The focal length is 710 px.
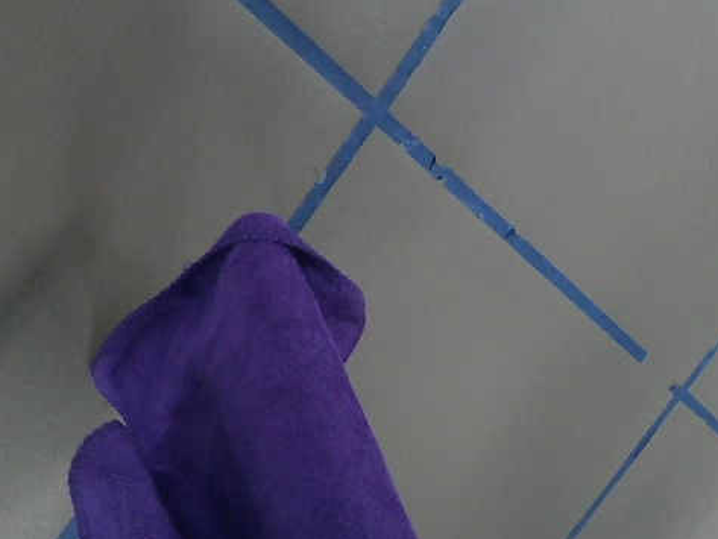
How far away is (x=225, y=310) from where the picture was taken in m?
0.216

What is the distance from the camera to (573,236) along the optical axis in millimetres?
477

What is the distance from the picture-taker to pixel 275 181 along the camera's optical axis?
0.367 metres

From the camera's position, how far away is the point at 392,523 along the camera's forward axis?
170 mm

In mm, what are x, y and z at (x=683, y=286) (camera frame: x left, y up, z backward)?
(-253, -13, -549)

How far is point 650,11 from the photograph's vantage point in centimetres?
44.1

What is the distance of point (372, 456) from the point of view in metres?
0.187

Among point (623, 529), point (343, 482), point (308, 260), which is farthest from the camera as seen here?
point (623, 529)

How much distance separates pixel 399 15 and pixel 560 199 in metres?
0.167

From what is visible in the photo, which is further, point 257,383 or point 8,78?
point 8,78

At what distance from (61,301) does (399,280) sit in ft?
0.616

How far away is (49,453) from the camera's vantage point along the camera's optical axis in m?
0.360

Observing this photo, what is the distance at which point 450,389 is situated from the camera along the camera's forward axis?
18.65 inches

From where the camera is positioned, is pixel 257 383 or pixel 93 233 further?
pixel 93 233

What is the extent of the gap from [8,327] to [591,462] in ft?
1.482

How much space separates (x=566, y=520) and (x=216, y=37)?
0.476 meters

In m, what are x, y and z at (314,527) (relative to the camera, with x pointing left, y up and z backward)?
(0.011, -0.063, -0.169)

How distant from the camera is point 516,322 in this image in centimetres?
48.1

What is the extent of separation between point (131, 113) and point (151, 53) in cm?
2.8

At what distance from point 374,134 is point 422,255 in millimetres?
83

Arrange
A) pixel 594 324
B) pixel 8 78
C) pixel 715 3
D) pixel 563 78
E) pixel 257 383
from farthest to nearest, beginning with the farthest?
pixel 594 324
pixel 715 3
pixel 563 78
pixel 8 78
pixel 257 383

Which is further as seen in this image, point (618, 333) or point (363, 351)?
point (618, 333)

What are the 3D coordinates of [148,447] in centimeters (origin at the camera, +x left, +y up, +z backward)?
(6.7, -5.7, -22.4)
